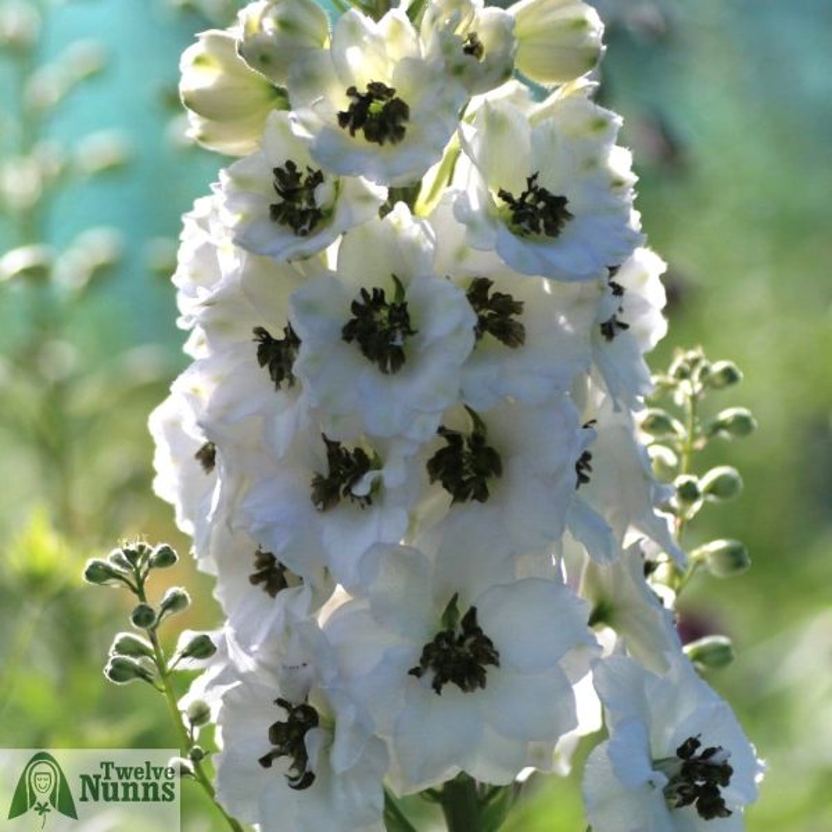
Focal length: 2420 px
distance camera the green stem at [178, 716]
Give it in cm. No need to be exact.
The camera is 54cm from the green stem at [178, 716].

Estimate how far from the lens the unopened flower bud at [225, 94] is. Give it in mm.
550mm from the camera.

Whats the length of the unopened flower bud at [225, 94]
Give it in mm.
Roughly 29mm at its longest.

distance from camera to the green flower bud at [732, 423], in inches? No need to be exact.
Depth: 24in.

